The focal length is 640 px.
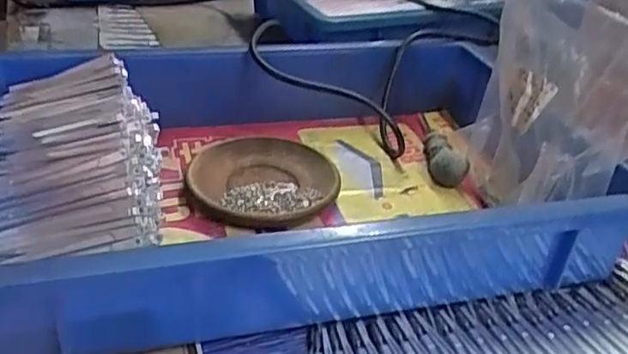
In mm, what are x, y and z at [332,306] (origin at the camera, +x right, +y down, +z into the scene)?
(11, 77, 384)

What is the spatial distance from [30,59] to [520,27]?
0.37 m

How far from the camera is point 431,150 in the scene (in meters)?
0.54

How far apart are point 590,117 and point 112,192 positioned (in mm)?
314

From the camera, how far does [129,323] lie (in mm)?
338

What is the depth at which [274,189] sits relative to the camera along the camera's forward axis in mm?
494

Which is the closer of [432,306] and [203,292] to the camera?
[203,292]

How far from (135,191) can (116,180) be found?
1.4cm

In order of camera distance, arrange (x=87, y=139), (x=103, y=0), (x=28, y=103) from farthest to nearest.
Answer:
1. (x=103, y=0)
2. (x=28, y=103)
3. (x=87, y=139)

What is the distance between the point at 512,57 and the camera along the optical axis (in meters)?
0.47

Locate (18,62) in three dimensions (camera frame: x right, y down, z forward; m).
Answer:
(-0.228, -0.088, 0.496)

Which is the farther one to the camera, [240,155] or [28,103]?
[240,155]

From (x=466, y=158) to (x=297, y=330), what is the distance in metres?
0.22

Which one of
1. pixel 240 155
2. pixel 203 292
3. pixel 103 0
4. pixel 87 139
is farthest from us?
pixel 103 0

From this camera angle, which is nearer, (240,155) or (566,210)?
(566,210)

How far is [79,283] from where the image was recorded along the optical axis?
0.991 feet

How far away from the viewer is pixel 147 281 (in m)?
0.32

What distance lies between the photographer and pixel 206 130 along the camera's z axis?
22.21 inches

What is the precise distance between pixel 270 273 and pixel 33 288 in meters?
0.12

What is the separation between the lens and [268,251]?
0.33 meters

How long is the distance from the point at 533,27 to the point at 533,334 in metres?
0.23

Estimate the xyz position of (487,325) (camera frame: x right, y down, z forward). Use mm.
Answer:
(104, 89, 386)

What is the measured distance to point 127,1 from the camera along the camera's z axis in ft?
2.88
